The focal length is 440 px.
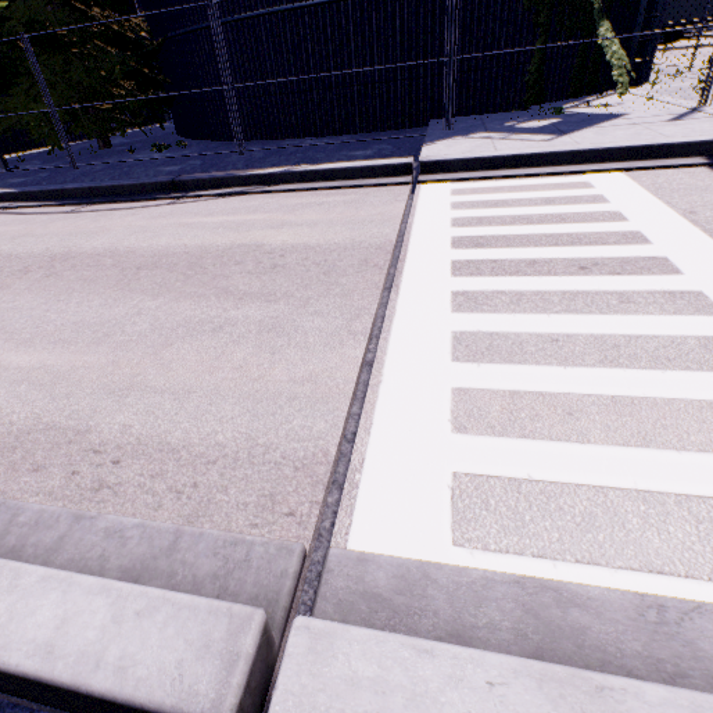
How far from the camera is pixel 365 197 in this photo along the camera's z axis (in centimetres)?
689

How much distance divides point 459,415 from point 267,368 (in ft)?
4.58

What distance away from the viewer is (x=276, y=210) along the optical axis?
6.77m

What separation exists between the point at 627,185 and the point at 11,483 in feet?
24.2

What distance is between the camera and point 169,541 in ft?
6.50

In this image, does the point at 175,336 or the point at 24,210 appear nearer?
the point at 175,336

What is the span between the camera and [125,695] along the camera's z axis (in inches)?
51.6

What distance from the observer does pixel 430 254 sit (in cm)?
475

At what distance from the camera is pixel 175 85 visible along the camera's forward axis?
47.0ft

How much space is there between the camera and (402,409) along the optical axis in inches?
108

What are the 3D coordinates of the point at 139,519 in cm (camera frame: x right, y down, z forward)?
(-106, 79, 209)

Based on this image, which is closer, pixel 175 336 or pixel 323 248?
pixel 175 336

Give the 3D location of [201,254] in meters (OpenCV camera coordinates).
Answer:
(-1.94, -1.27, 5.37)

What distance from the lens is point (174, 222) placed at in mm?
6715

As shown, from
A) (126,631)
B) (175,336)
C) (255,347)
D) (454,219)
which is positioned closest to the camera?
(126,631)

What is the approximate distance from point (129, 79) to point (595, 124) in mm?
15543

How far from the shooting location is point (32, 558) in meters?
1.94

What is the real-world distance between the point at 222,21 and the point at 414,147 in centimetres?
685

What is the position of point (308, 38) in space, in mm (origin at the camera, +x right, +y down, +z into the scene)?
(-1228, -8002, 10946)

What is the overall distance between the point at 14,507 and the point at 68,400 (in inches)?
40.2

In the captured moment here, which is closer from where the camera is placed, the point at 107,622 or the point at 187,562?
the point at 107,622

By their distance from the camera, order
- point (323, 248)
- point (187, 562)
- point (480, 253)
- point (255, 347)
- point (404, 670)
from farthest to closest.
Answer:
1. point (323, 248)
2. point (480, 253)
3. point (255, 347)
4. point (187, 562)
5. point (404, 670)

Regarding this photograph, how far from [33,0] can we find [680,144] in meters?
17.4
